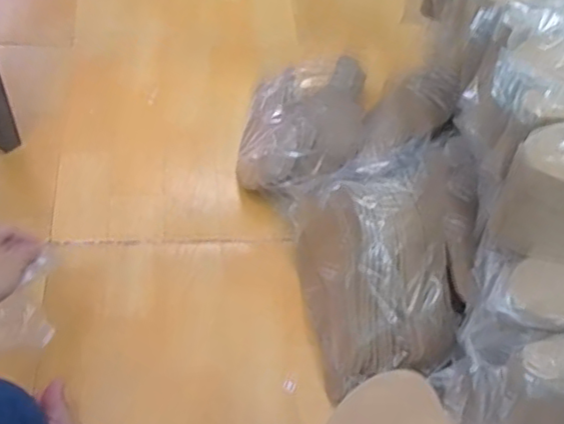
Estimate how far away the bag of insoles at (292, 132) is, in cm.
92.8
